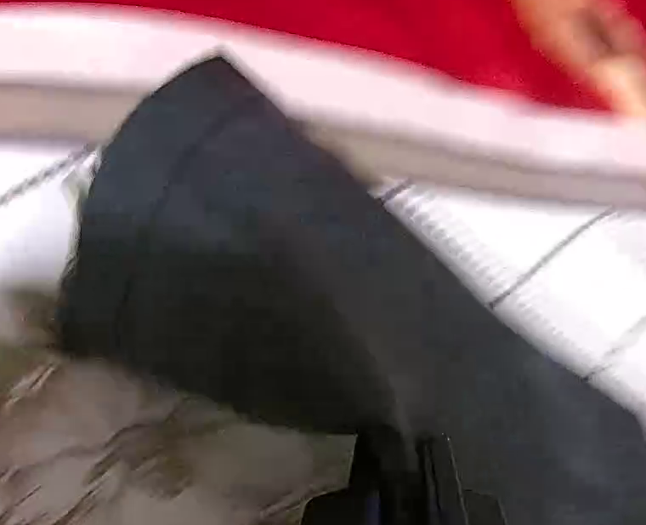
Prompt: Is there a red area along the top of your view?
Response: Yes, there is a red area along the top.

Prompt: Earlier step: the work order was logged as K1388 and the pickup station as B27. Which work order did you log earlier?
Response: The work order logged earlier was K1388.

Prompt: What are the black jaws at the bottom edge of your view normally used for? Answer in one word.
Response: Gripping

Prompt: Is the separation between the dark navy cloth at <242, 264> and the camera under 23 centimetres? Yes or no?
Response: yes

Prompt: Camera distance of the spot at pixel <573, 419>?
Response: approx. 15.8 centimetres

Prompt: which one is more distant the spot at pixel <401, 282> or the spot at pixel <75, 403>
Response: the spot at pixel <401, 282>

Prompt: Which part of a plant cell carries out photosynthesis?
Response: The chloroplast

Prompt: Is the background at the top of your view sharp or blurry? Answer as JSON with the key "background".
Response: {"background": "blurry"}

